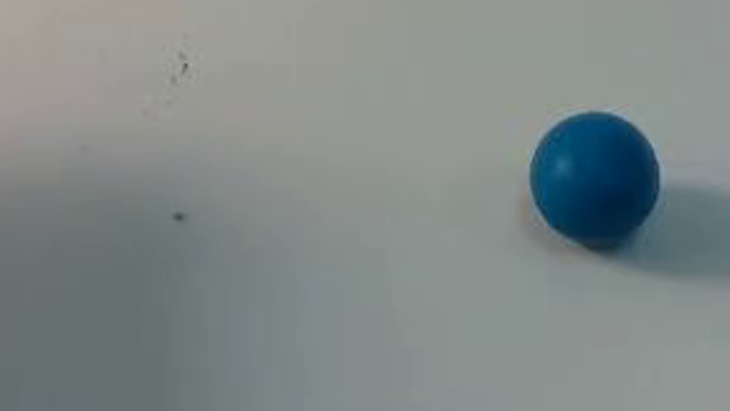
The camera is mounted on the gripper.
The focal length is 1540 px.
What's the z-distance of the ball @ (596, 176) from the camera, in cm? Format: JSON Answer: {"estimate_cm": 48.1}
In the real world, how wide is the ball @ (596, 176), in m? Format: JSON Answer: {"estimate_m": 0.041}
